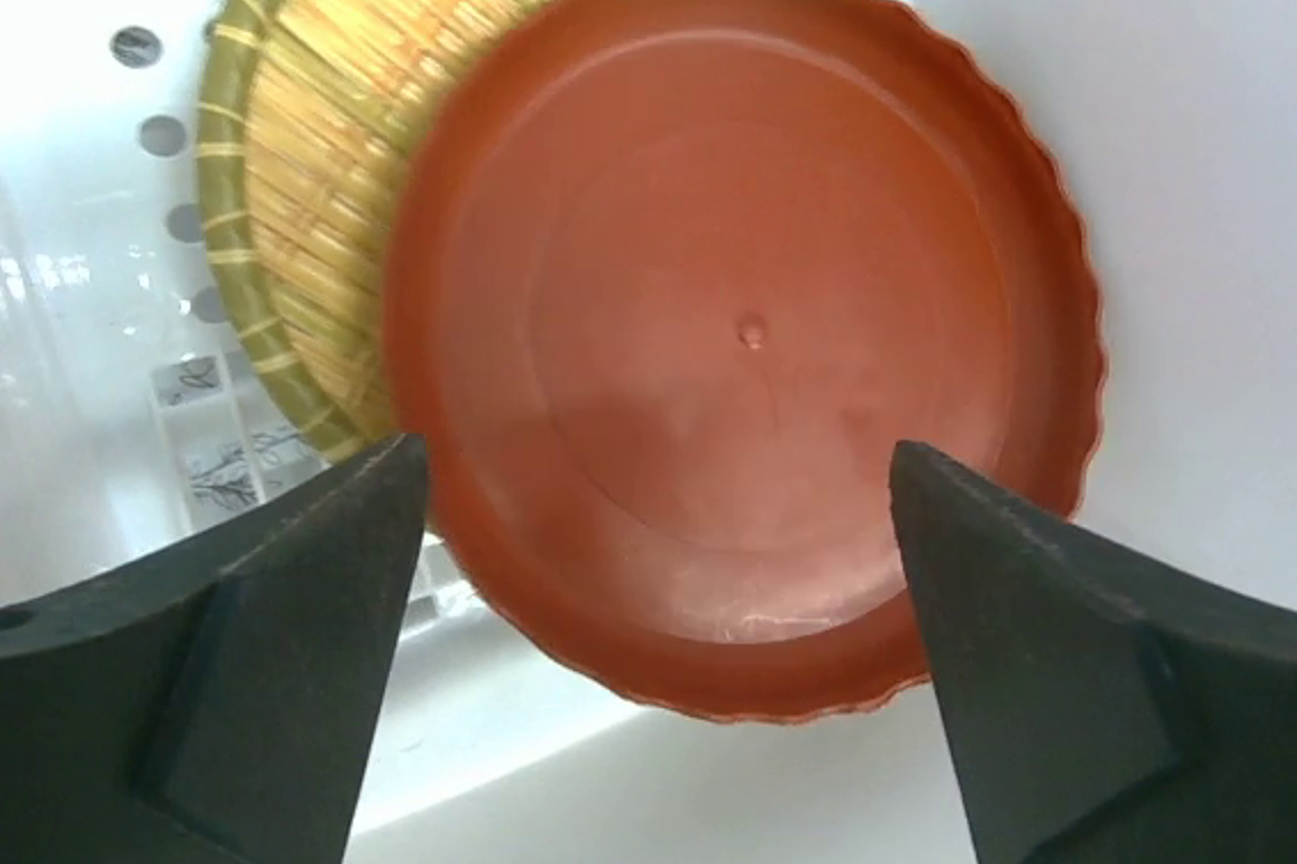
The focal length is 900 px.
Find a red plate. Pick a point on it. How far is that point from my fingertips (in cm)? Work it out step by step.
Where the fingertips would meet: pixel (656, 458), depth: about 14.9 cm
Red plate: pixel (732, 237), depth: about 20.2 cm
Forward = object depth - fingertip depth = 20.2 - 14.9 = 5.3 cm
Right of the fingertips: about 1.6 cm
Down from the fingertips: about -4.3 cm
Total distance = sqrt(forward^2 + right^2 + down^2) = sqrt(5.3^2 + 1.6^2 + (-4.3)^2) = 7.0 cm
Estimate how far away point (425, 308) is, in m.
0.178
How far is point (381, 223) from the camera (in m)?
0.195
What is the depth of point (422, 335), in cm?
17.7
